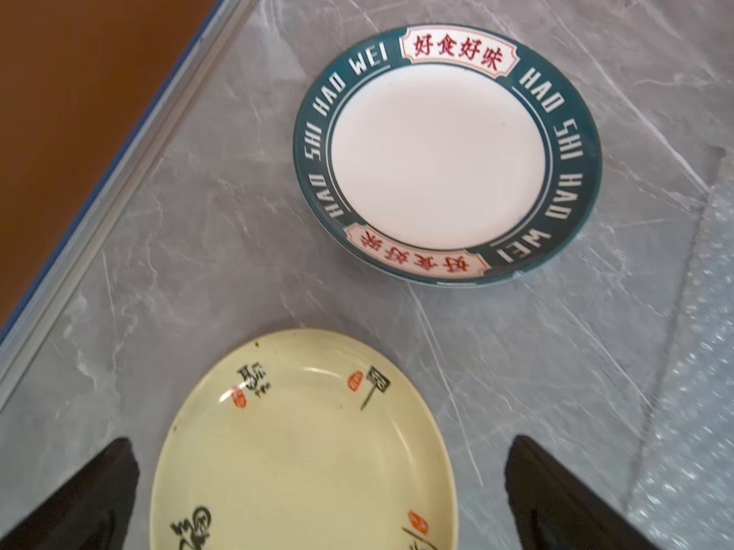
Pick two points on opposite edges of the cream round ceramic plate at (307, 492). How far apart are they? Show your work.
Real span ≈ 14.7 cm
Edge pixels: (159, 458), (447, 458)
Span in pixels = 447 − 159 = 288 px
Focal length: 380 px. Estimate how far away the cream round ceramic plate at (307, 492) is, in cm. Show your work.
Distance = focal length × real span / span in pixels = 380 × 14.7 / 288 = 19.4 cm
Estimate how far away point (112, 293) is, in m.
0.253
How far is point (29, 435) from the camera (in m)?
0.223
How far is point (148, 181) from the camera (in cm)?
28.7
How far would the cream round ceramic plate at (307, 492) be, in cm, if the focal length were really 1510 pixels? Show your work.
Distance = focal length × real span / span in pixels = 1510 × 14.7 / 288 = 77.1 cm
